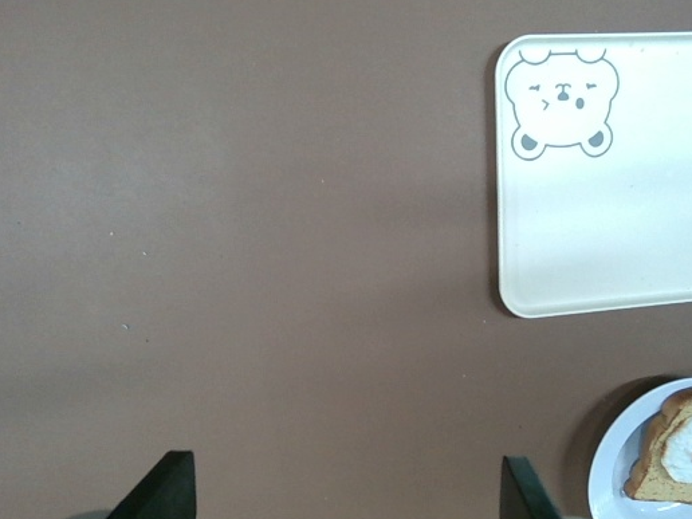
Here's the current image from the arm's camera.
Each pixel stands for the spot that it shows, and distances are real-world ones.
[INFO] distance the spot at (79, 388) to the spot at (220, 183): 23.3 centimetres.
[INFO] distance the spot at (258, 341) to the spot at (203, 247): 10.2 centimetres.
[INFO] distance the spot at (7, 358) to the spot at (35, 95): 23.4 centimetres.
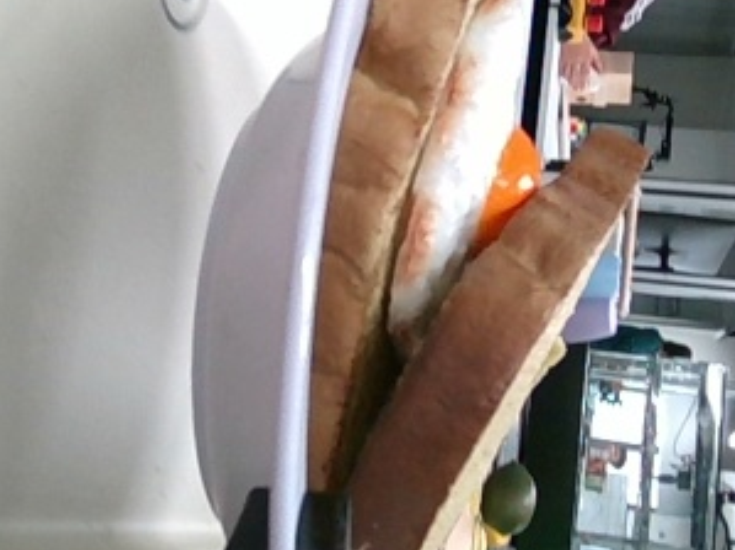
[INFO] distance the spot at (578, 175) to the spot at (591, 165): 0.4 centimetres.
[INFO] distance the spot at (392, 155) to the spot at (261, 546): 7.6 centimetres.
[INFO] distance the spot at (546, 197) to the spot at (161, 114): 12.4 centimetres.
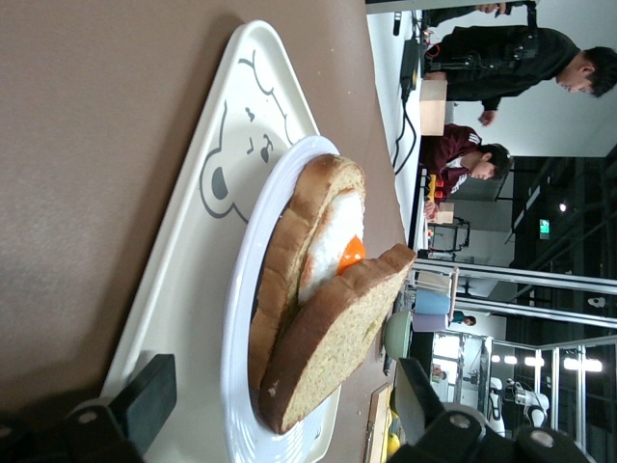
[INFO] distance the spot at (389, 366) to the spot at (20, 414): 106.7 centimetres.
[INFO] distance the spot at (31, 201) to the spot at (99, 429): 6.8 centimetres.
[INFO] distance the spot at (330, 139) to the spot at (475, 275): 123.7 centimetres.
